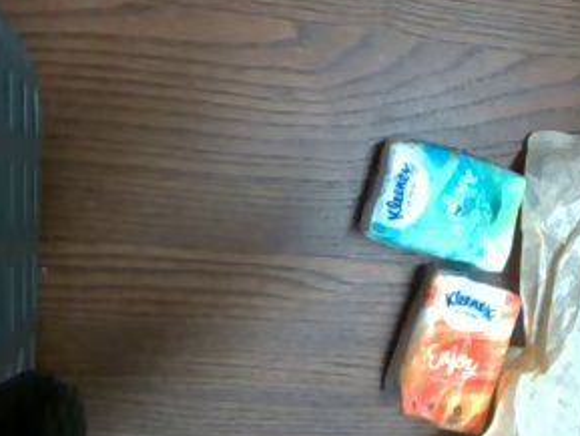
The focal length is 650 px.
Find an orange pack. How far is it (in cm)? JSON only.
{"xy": [462, 320], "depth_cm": 33.3}
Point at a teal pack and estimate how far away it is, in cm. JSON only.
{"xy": [444, 207], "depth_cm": 32.8}
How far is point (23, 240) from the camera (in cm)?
27.0
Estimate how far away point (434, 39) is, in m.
0.36
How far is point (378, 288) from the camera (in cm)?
35.1
